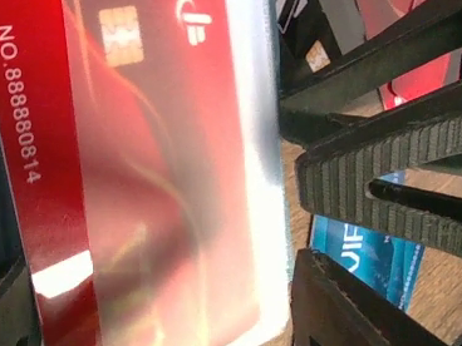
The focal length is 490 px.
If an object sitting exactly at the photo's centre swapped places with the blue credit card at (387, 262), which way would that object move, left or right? Right
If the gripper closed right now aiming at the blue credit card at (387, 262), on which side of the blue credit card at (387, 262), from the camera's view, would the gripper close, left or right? Left
